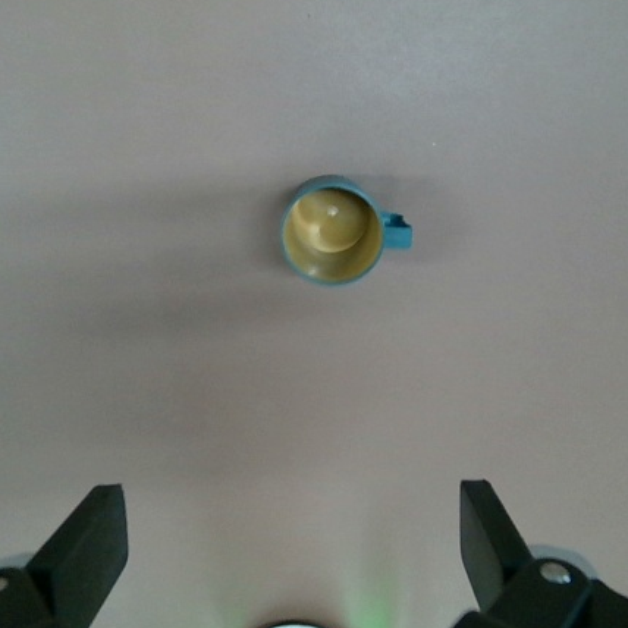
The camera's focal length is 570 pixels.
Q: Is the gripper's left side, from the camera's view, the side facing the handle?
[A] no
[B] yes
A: [A] no
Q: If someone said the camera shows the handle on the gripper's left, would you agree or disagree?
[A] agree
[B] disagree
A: [B] disagree
